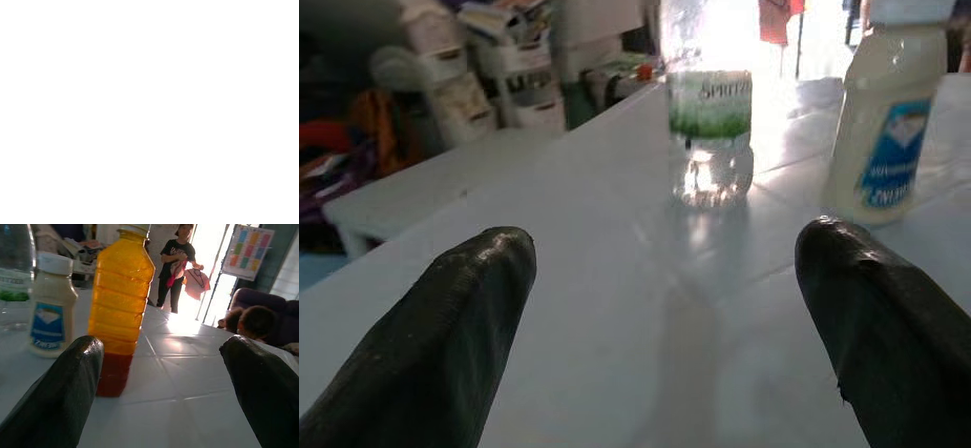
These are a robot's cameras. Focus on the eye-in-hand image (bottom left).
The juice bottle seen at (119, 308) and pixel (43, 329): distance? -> 12.6 cm
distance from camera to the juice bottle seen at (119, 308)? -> 19.3 cm
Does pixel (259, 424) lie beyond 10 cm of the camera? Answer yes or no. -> no
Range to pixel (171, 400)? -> 24.8 cm
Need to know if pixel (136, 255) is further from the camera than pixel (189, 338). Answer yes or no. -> no
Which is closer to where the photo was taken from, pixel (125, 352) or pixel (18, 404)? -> pixel (18, 404)
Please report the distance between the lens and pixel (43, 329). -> 25.0 cm
